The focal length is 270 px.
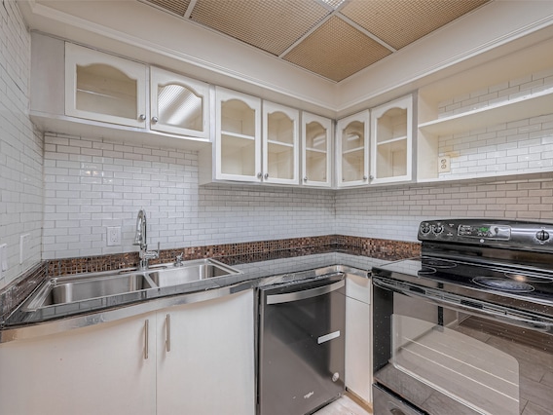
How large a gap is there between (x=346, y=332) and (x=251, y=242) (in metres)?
1.00

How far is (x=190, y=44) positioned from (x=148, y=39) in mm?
228

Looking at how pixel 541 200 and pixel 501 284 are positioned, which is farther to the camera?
pixel 541 200

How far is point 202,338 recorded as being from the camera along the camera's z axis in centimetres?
132

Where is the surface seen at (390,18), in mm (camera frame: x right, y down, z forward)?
(660, -1088, 1534)

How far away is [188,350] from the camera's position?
1.29 m

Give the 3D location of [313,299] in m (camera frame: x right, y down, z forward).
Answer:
(0.23, 0.55, 1.63)

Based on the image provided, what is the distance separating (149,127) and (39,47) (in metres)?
0.55

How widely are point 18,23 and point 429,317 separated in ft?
7.30

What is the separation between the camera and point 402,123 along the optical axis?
1.94 m

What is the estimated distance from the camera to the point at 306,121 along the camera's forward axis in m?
2.24

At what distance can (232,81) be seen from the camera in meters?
1.79

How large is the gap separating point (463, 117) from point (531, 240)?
78 cm

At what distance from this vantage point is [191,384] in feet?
4.25

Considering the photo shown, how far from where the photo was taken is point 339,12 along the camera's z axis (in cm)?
151

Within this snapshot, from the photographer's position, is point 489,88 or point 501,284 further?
point 489,88

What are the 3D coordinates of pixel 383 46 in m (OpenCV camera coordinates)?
(0.72, -1.08, 1.79)

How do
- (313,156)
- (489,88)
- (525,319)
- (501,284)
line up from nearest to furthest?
(525,319) < (501,284) < (489,88) < (313,156)

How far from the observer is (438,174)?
196 cm

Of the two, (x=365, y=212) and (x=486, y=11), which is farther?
(x=365, y=212)

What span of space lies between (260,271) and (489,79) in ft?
6.01

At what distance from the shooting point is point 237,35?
174cm

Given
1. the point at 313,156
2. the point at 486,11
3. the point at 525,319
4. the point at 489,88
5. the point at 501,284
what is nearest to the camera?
the point at 525,319
